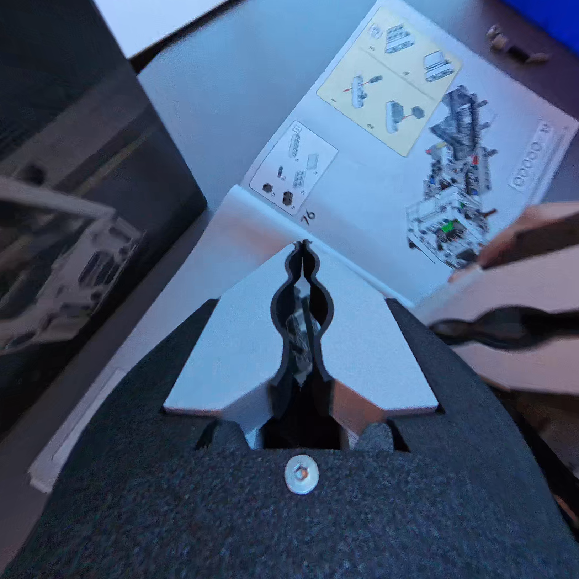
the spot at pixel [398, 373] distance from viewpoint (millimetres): 72
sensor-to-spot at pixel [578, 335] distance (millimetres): 114
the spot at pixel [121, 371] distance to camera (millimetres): 166
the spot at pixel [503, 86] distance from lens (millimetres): 198
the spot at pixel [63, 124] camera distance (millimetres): 75
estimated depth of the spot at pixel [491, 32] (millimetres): 200
